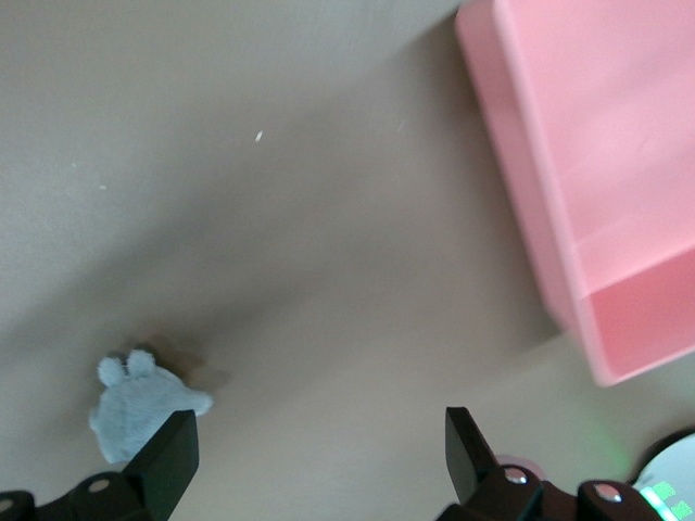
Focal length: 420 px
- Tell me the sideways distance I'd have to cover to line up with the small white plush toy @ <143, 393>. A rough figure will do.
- left 19 centimeters
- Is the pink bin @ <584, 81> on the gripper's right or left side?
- right
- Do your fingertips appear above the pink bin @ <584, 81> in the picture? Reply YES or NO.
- NO
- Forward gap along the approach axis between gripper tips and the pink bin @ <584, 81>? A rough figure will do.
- 19 centimeters
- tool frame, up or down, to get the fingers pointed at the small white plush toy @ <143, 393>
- down
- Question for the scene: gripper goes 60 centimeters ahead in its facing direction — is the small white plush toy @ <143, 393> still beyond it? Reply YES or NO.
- NO
